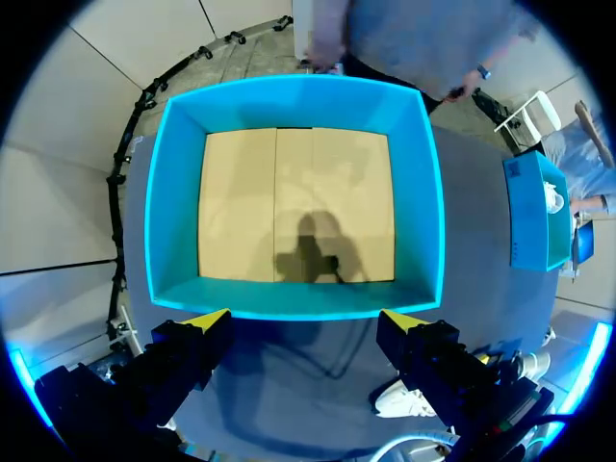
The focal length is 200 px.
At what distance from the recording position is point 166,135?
8.47 inches

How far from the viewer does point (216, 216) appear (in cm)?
33.8

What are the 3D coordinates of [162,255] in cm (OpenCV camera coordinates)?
(-20.0, 2.7, 23.0)

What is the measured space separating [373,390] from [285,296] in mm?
334

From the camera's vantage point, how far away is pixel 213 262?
33.8 cm

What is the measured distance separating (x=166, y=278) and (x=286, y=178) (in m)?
0.251

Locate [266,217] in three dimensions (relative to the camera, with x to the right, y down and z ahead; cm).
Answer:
(-6.8, -3.2, 33.9)

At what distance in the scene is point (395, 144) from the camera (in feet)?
1.030

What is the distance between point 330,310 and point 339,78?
0.287 m

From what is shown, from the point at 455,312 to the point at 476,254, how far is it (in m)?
0.141

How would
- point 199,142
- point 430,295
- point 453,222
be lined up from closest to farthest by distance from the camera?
point 430,295 < point 199,142 < point 453,222

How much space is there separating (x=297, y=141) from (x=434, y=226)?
26.6 centimetres

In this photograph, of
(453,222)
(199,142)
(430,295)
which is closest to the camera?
(430,295)

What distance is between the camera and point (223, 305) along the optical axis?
21.4cm

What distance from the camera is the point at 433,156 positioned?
0.205 m

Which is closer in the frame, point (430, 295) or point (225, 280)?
point (430, 295)

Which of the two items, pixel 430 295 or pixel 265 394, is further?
pixel 265 394

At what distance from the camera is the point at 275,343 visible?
34.3 centimetres

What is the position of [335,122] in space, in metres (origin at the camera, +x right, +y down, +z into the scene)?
(0.051, -0.199, 0.318)

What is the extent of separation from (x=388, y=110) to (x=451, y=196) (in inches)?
9.09

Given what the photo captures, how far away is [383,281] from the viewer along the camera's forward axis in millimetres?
335

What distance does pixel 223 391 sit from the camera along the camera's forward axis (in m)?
0.342
